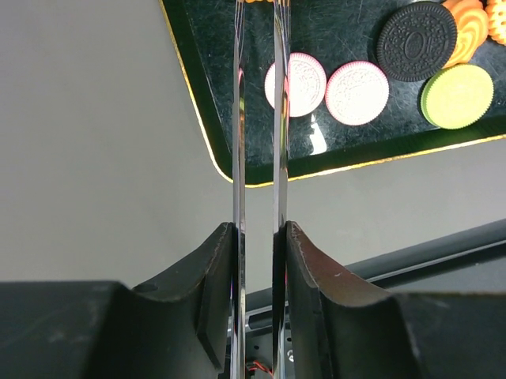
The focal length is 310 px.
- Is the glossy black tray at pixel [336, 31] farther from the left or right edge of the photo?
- Left
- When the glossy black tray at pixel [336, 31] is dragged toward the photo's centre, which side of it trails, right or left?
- Right
